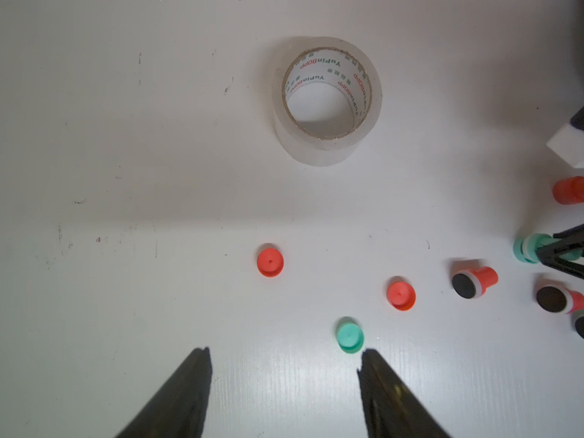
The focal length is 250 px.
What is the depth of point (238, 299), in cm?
24.5
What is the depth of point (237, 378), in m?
0.239
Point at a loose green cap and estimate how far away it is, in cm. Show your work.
Position in the image: (350, 336)
Edge pixels: (343, 323), (357, 351)
Span in pixels = √((357 − 343)² + (351 − 323)²) = 31 px
Real span ≈ 2.9 cm
Depth = focal length × real span ÷ span in pixels = 250 × 2.9 ÷ 31 = 23.4 cm
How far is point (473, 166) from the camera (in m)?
0.263
